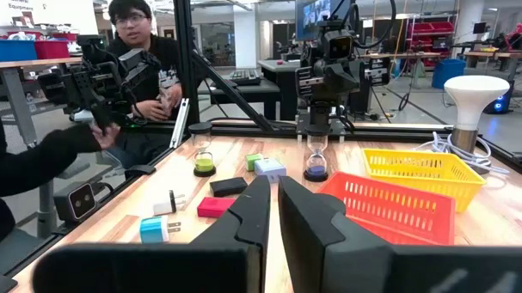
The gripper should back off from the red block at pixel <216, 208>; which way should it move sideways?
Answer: right
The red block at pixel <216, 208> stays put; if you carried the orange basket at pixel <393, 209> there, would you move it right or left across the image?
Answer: left
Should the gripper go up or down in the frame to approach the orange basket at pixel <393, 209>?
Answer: down
